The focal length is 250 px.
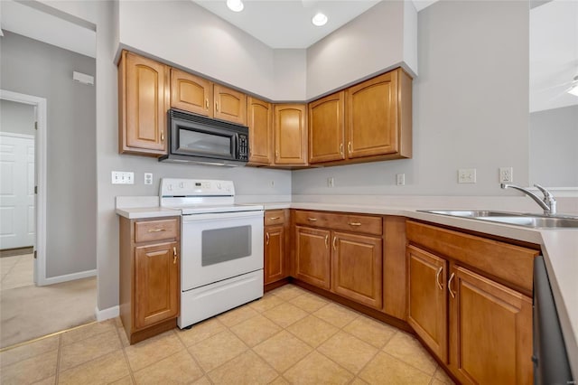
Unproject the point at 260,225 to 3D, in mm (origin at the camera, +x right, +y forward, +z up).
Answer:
(-277, 2387, -321)

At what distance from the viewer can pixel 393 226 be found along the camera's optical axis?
1880 mm

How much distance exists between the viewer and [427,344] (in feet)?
5.00

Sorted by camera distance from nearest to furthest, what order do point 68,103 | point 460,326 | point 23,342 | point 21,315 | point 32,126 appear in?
point 460,326, point 23,342, point 21,315, point 68,103, point 32,126

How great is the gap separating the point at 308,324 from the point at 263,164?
175 centimetres

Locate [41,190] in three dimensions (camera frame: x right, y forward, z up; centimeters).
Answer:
(-274, 272, 3)

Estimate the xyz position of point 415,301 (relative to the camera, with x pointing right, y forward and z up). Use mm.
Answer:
(863, 1670, -740)

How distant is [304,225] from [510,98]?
1.95 meters

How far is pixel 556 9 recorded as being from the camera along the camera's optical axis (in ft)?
5.68

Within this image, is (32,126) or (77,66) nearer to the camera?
(77,66)

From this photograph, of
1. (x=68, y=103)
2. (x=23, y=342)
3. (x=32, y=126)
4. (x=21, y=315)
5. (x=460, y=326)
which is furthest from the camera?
(x=32, y=126)

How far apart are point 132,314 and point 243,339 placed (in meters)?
0.78

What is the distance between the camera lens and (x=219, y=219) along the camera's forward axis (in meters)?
2.07

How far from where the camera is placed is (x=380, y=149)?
7.36 feet

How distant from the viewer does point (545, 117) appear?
71.5 inches

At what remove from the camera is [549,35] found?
1803mm

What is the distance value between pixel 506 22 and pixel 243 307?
10.2 feet

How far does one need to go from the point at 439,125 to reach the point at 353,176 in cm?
96

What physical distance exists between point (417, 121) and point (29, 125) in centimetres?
600

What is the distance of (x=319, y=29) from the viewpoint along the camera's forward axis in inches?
102

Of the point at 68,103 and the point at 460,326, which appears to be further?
the point at 68,103

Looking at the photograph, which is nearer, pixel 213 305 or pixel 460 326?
pixel 460 326

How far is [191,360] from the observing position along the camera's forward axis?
154 centimetres
